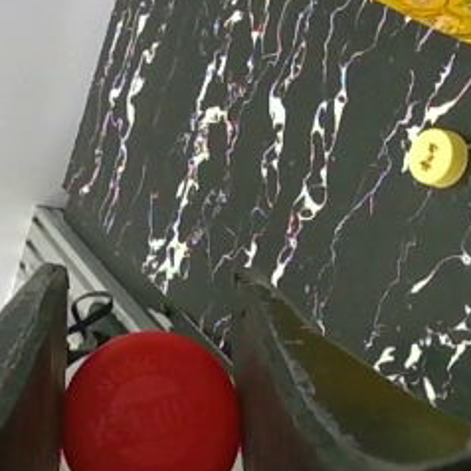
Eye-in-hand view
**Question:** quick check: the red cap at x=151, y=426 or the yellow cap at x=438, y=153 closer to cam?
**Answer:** The red cap is in front.

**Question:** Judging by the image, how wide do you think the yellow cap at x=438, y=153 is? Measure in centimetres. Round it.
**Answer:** That'd be about 3 cm.

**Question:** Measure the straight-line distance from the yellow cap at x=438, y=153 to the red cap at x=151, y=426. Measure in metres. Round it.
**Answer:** Close to 0.32 m.

